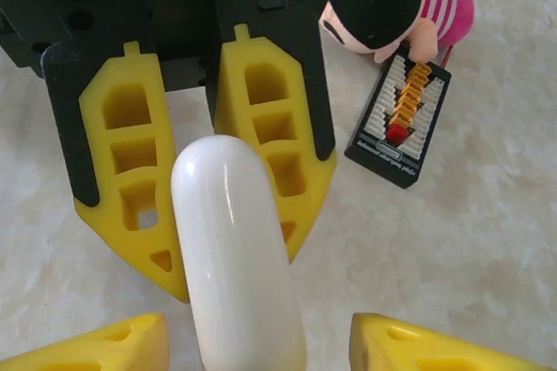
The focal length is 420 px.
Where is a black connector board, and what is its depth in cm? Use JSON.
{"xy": [389, 142], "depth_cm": 38.4}
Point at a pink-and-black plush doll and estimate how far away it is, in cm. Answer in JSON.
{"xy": [384, 3], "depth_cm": 36.0}
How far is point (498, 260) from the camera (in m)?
0.380
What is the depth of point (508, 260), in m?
0.382
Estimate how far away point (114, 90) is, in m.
0.098
